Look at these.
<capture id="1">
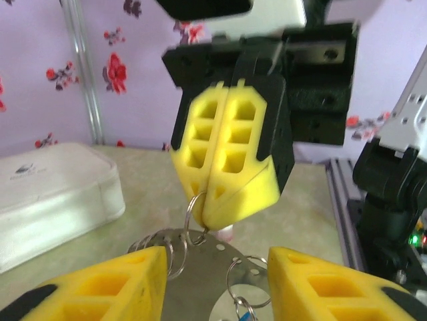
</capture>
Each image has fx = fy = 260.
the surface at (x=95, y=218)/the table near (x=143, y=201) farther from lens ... The table near (x=143, y=201)
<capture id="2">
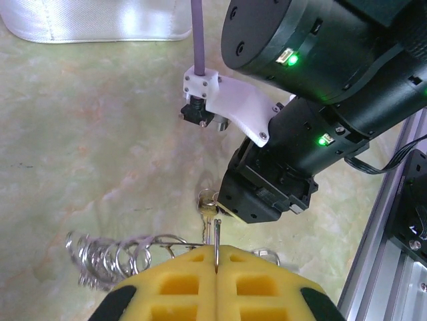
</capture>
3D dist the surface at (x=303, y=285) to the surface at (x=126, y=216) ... 22.4 cm
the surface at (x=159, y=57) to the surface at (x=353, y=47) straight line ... 31.7 cm
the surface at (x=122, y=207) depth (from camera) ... 26.2 cm
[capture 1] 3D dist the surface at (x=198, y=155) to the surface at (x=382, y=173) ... 31.5 cm
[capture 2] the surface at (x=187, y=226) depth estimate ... 27.3 cm
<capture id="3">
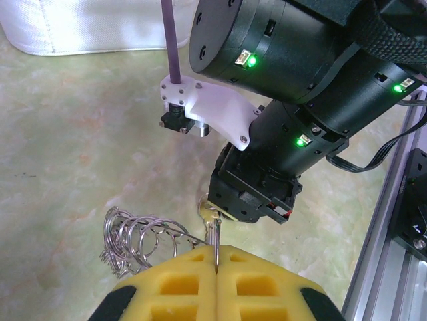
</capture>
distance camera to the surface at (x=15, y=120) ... 28.2 cm
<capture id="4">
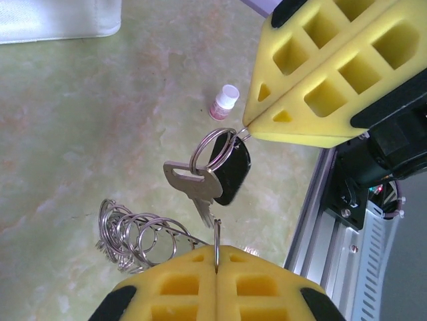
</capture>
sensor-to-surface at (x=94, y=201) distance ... 27.6 cm
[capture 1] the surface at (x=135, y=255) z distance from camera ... 8.2 cm
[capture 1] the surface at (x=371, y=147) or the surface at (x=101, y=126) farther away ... The surface at (x=101, y=126)
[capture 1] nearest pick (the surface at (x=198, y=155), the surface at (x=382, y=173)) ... The surface at (x=198, y=155)
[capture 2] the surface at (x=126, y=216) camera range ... 25.9 cm
